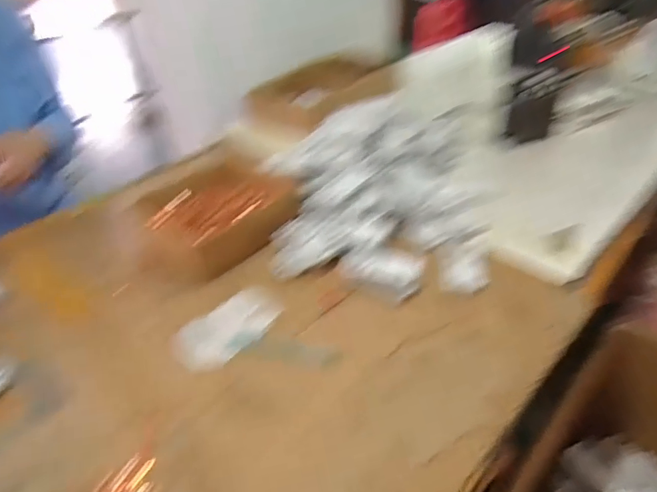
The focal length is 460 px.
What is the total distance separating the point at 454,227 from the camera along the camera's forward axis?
2.179 feet

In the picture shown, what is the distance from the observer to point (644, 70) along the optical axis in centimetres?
116.1

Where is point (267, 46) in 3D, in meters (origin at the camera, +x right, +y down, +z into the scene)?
(-0.166, -0.544, 1.260)

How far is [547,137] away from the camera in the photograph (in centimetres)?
87.5

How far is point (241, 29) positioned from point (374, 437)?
1114 mm

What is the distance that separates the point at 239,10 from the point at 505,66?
69.3cm

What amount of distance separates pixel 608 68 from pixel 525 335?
1.022m

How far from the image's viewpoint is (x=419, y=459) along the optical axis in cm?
44.0

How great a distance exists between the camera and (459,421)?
45.6 centimetres

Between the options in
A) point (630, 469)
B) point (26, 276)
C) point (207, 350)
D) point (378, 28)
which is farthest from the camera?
point (378, 28)

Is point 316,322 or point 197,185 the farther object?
point 197,185

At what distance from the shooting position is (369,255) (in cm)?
61.8

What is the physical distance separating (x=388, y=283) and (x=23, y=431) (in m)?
0.425

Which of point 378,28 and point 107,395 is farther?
point 378,28

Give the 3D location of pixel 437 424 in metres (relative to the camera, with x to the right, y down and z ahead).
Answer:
(0.108, 0.177, 0.457)

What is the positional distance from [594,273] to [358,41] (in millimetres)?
961

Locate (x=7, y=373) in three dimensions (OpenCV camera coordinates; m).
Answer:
(-0.351, 0.139, 0.493)

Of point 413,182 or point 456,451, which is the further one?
point 413,182

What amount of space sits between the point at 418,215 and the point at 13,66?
87.0cm

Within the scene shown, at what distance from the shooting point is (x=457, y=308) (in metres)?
0.563

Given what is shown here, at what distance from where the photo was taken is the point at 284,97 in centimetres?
108.7

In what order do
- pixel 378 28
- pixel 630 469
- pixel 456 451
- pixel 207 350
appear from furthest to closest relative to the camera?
pixel 378 28
pixel 630 469
pixel 207 350
pixel 456 451

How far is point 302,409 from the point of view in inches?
18.66
